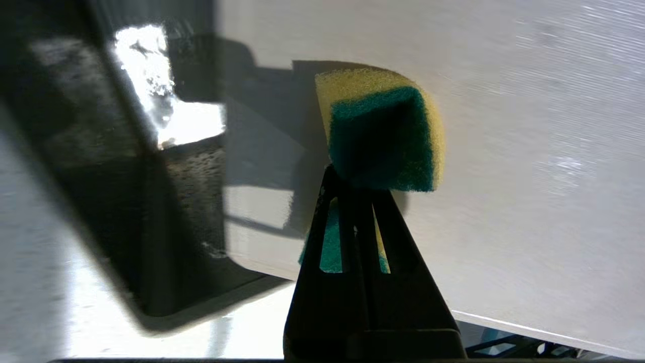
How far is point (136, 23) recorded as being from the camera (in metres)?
0.285

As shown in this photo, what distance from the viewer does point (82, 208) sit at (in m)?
0.160

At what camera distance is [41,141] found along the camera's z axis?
0.141m

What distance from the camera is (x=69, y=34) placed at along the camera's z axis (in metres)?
0.234

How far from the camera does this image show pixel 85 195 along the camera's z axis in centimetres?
16.9

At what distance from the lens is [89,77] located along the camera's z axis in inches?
10.08

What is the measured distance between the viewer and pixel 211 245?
0.835ft

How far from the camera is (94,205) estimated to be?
0.177 metres
